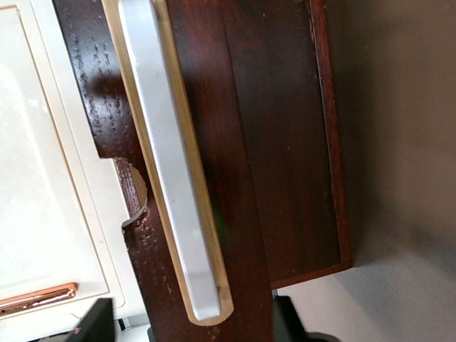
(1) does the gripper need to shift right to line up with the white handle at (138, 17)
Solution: Nope
